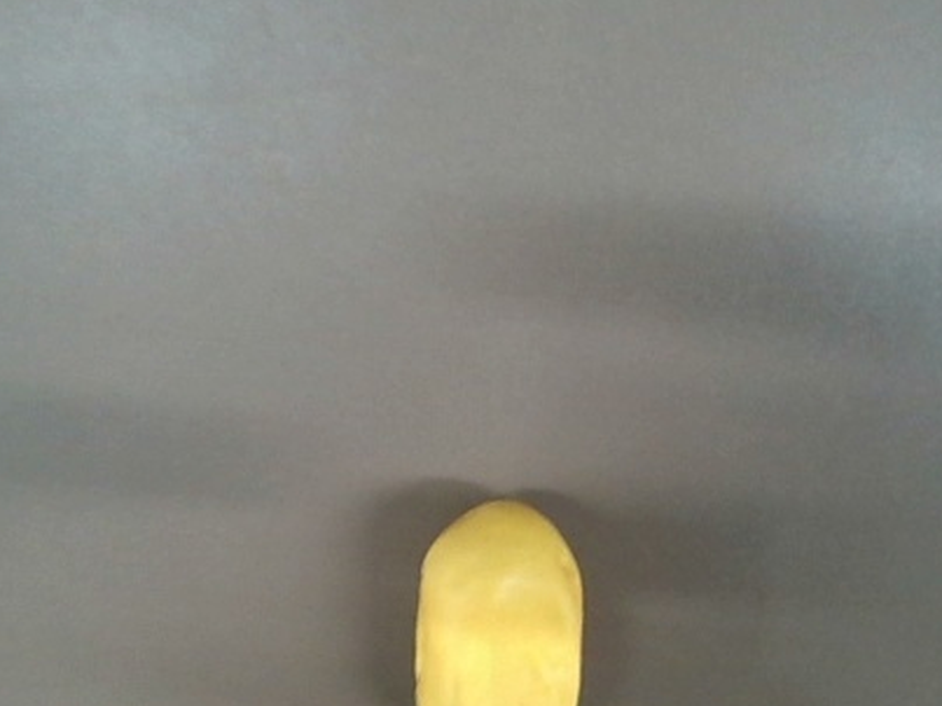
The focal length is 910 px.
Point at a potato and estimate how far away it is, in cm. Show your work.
Location: (499, 585)
Opposite edges: (417, 645), (580, 645)
Apparent span = 580 - 417 = 163 px
True span: about 4.8 cm
Depth = focal length * true span / apparent span = 910 * 4.8 / 163 = 26.8 cm
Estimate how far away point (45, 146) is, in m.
0.26
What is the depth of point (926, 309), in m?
0.28
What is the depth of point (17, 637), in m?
0.31
